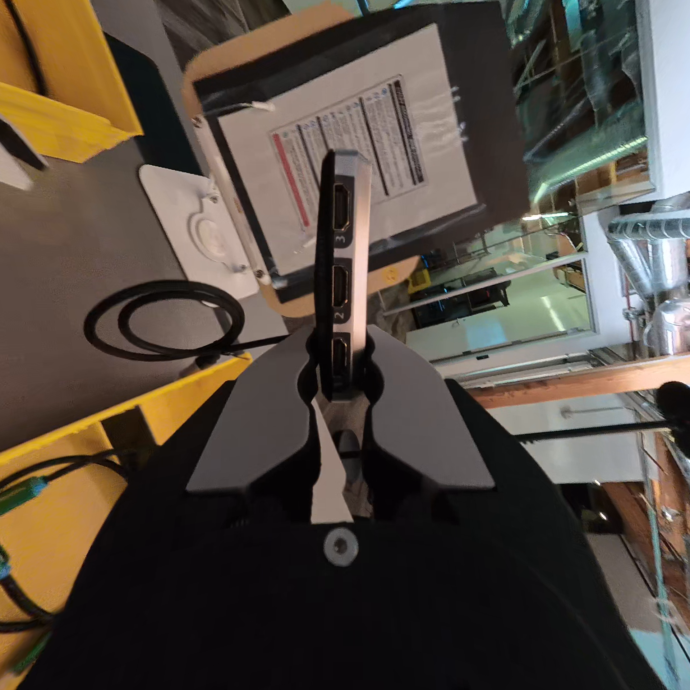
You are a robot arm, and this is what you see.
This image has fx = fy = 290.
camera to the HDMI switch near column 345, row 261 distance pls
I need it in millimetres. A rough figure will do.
about 102 mm

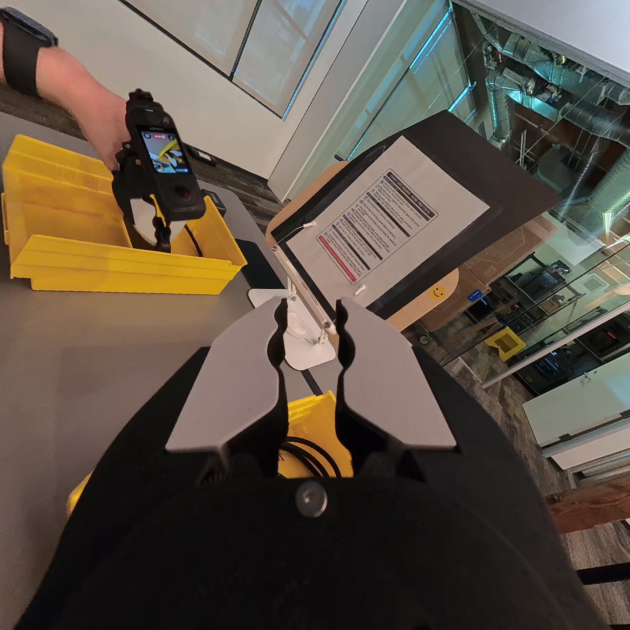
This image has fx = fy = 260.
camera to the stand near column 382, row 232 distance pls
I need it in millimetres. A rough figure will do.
about 460 mm

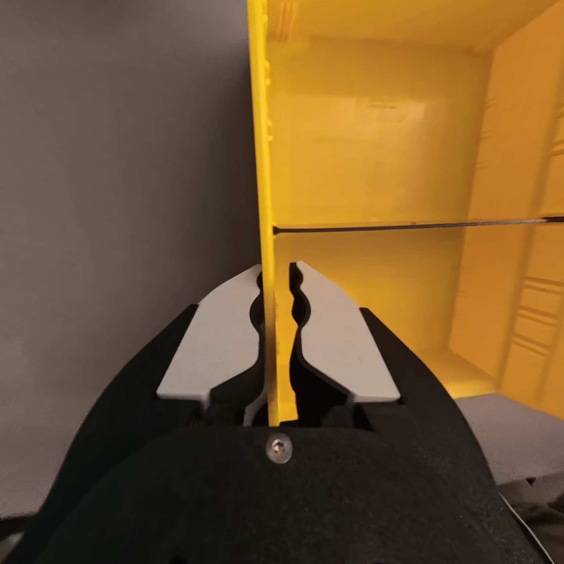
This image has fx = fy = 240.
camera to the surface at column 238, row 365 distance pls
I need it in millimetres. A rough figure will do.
about 70 mm

